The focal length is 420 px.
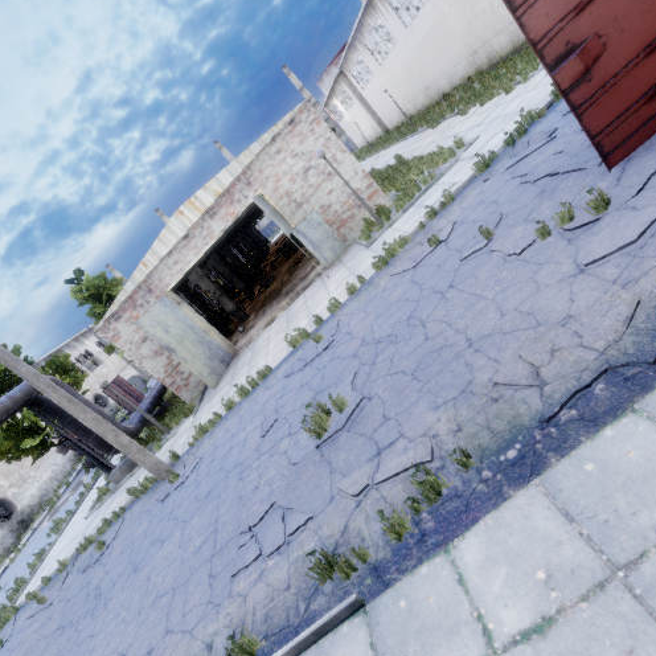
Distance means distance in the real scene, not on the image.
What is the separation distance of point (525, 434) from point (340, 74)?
50.6 m

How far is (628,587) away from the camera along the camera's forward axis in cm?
265

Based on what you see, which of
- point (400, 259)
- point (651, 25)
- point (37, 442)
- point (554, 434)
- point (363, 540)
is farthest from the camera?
point (37, 442)

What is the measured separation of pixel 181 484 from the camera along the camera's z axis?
1087 cm

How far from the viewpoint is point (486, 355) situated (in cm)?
555

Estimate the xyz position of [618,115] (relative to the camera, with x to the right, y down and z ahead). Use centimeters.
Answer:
(413, -301, 636)

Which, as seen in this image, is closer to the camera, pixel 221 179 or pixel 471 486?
pixel 471 486

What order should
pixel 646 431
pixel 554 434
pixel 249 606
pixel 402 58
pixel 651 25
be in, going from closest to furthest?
pixel 646 431 → pixel 554 434 → pixel 249 606 → pixel 651 25 → pixel 402 58

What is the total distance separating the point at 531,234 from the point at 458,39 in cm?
2297

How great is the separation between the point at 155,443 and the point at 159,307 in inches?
213

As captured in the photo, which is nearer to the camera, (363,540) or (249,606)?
(363,540)

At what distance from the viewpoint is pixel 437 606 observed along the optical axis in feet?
11.3

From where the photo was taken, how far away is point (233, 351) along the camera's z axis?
18.5 m

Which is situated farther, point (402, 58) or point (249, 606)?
point (402, 58)

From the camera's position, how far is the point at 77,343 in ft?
171

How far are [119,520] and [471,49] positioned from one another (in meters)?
28.1

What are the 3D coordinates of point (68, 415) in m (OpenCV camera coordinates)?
(-10.70, 3.64, 16.91)

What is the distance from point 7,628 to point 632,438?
759 inches

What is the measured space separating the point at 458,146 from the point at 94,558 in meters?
17.9

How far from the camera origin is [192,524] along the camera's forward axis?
28.0 feet

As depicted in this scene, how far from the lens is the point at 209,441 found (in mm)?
12097

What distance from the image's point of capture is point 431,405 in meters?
5.59

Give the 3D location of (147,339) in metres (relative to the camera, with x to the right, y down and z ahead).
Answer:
(-7.88, 0.53, 18.20)
